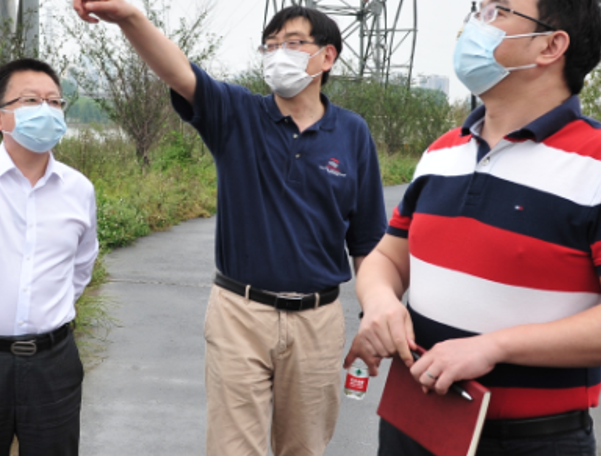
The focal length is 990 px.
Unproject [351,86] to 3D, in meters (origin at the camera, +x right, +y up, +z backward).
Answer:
(1.71, 4.74, -33.09)

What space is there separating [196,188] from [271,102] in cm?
1446

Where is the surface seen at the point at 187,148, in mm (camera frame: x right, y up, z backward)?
(-2423, 1709, -21050)

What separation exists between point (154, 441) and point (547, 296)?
388 centimetres

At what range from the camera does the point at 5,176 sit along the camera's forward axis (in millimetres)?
3360

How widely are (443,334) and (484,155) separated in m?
0.43

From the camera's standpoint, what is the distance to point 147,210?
48.4 ft

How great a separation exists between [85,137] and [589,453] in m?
17.0

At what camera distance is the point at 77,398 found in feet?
11.3

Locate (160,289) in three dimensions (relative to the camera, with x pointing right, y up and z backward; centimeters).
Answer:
(-141, -61, -999)

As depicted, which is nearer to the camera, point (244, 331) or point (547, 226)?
point (547, 226)

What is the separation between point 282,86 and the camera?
3.60m

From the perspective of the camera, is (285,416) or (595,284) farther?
(285,416)

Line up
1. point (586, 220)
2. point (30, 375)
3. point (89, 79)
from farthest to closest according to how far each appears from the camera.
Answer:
point (89, 79) → point (30, 375) → point (586, 220)

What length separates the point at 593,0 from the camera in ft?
7.52

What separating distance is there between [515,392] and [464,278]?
0.27 meters

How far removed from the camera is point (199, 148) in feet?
71.9

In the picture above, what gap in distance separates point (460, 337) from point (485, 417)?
180mm

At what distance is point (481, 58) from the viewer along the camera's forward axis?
235 centimetres

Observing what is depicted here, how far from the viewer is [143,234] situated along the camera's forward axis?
1383 cm

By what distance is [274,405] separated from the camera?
3.58m

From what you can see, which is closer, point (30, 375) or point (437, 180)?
point (437, 180)

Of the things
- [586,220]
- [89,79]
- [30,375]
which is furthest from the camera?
[89,79]
